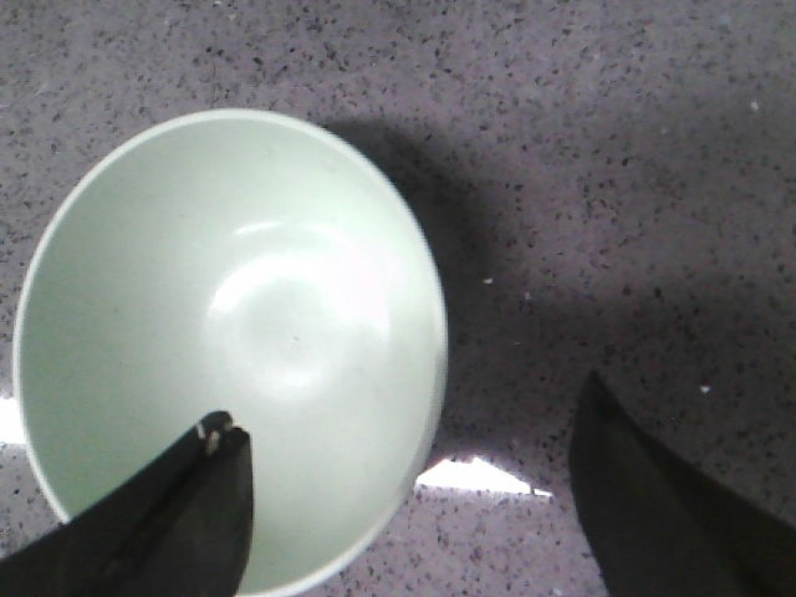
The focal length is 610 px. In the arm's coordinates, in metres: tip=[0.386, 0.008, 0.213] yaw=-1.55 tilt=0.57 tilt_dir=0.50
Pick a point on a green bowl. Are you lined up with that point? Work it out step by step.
Green bowl: at (236, 266)
Spot straight below the gripper: (489, 416)
Gap right in the picture ≈ -0.093 m
Gap up in the picture ≈ 0.057 m
Picture right, in the arm's axes = (cos(yaw), sin(yaw)) = (cos(-1.55), sin(-1.55)) = (0.021, -1.000)
Picture up, in the arm's axes = (-sin(yaw), cos(yaw)) = (1.000, 0.021)
Move = gap right * picture right + gap up * picture up = -0.093 * (0.021, -1.000) + 0.057 * (1.000, 0.021) = (0.055, 0.094) m
Target = tip + move = (0.386, 0.008) + (0.055, 0.094) = (0.441, 0.102) m
Length of the move = sqrt(0.055^2 + 0.094^2) = 0.109 m
Lined up (within 0.02 m)? 0.109 >= 0.02, so no
